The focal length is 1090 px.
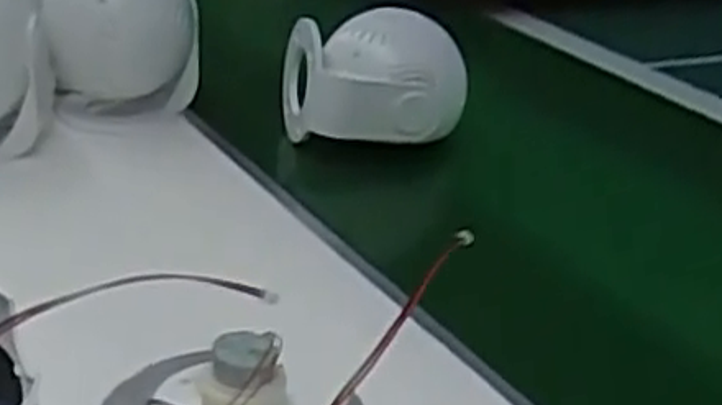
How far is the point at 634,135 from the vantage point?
81.8cm

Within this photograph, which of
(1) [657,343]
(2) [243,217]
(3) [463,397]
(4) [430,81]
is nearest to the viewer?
(3) [463,397]

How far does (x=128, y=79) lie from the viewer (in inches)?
31.57

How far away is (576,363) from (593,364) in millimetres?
12

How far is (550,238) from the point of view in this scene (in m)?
0.787

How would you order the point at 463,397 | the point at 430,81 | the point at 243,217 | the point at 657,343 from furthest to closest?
the point at 657,343, the point at 430,81, the point at 243,217, the point at 463,397

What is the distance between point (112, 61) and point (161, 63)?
36 millimetres

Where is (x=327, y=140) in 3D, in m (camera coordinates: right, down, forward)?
(-0.023, -0.043, 0.760)

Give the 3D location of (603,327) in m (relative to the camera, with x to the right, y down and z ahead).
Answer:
(0.181, 0.093, 0.815)

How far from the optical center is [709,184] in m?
0.797

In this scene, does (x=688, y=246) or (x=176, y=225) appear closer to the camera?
(x=176, y=225)

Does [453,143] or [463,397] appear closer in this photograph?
[463,397]

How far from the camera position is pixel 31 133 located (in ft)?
2.394

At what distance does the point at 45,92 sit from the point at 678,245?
18.63 inches

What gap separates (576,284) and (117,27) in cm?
37.9

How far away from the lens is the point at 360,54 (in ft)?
2.487

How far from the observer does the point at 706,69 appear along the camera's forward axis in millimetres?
1049

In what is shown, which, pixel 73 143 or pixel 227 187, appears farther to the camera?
pixel 73 143

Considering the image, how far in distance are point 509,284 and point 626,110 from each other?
0.164m

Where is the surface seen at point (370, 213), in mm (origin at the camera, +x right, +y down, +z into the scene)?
(6, 8, 783)

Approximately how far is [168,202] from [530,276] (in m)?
0.276

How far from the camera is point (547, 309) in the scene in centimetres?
80.4

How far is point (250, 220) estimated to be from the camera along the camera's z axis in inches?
25.92
